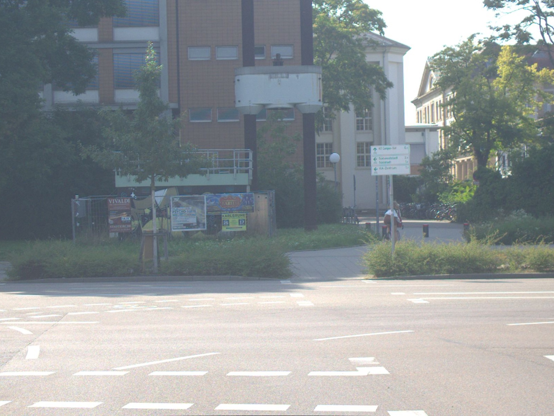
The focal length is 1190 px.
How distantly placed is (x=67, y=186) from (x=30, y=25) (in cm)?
743

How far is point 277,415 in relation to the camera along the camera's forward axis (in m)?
8.36

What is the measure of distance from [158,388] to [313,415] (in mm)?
1953

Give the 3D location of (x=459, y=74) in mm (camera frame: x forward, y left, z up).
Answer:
(68748, -10567, 7673)

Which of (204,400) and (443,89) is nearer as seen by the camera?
(204,400)

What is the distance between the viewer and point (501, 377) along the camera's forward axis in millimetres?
10135

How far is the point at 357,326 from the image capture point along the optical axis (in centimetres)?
1537

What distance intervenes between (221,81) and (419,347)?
57.9 metres

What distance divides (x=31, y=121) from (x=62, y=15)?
4.15m

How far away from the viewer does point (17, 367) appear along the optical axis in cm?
1158

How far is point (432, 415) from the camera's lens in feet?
27.3

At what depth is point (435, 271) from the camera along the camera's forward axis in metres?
29.9

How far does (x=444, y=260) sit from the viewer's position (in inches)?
1197

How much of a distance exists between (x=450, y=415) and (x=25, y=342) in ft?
24.0

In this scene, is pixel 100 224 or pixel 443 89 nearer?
pixel 100 224

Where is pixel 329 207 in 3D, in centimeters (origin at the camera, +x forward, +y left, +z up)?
(5440, -239, 1)

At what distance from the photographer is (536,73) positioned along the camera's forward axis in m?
62.9

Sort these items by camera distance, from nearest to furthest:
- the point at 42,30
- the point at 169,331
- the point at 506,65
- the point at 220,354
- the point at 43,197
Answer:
the point at 220,354, the point at 169,331, the point at 42,30, the point at 43,197, the point at 506,65

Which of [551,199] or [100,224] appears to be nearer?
[100,224]

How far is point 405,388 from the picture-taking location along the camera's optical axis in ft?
31.4

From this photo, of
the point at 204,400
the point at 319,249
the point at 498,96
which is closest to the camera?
the point at 204,400

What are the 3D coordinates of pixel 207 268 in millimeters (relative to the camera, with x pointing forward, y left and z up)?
(31062, 1808, -1579)

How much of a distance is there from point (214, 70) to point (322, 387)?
60778 millimetres
